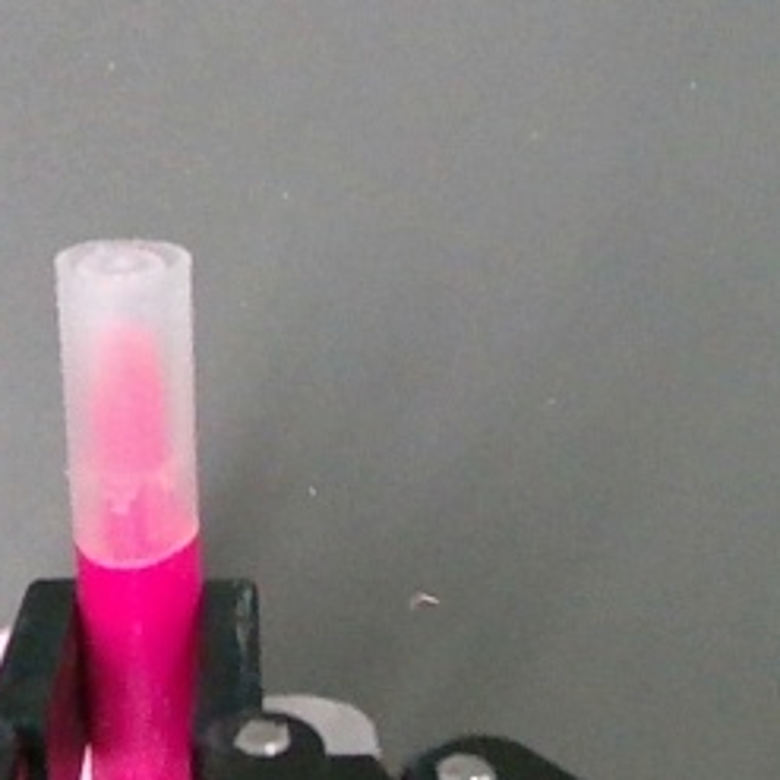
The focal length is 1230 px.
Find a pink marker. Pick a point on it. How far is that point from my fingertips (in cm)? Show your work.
Where the fingertips would meet: pixel (144, 706), depth ≈ 16.4 cm
Pink marker: pixel (124, 292), depth ≈ 13.3 cm
Forward = object depth − fingertip depth = 13.3 − 16.4 = -3.1 cm
Right of the fingertips ≈ 0.0 cm
Down from the fingertips ≈ -5.7 cm
Distance = √(forward² + right² + down²) = √((-3.1)² + 0.0² + (-5.7)²) = 6.5 cm
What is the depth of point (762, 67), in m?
0.410
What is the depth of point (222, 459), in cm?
35.0
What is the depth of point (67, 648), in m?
0.147
